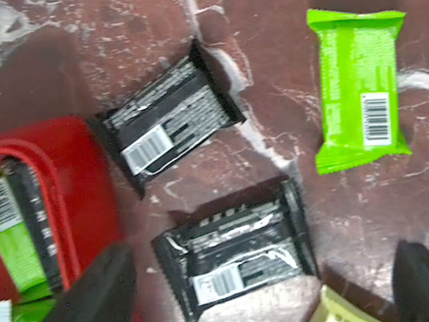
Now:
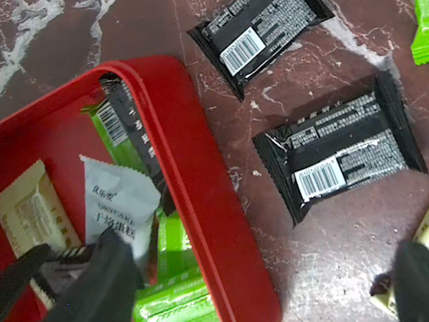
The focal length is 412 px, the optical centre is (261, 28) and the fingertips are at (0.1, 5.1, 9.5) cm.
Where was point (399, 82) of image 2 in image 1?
[301, 186]
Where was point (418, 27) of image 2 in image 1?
[324, 141]
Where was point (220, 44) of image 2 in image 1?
[124, 139]
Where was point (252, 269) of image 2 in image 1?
out of view
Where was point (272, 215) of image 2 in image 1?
[163, 314]
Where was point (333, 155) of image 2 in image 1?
[233, 261]
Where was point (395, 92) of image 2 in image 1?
[298, 198]
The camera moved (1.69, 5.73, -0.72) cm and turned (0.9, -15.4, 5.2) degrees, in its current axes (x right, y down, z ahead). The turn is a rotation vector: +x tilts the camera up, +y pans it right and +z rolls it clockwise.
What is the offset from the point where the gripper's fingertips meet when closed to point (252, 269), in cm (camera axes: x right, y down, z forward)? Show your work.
In image 1: out of view, so can't triangulate
Depth ≈ 24.4 cm
Right of the camera ≈ -0.5 cm
Down from the camera ≈ 13.3 cm
From the fingertips = (right, down, depth) - fingertips = (-0.5, 13.3, 24.4) - (0.1, 5.1, 9.5) = (-0.6, 8.2, 14.9) cm
If I closed now, would that point be between the fingertips? no
